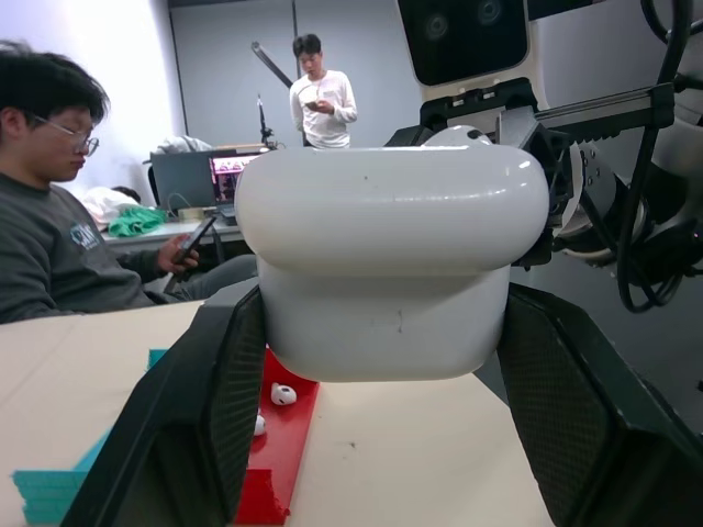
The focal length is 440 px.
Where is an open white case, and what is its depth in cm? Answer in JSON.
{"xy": [393, 254], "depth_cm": 7.4}
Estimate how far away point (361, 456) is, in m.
0.30
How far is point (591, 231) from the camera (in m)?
0.26
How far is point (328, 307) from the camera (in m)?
0.09
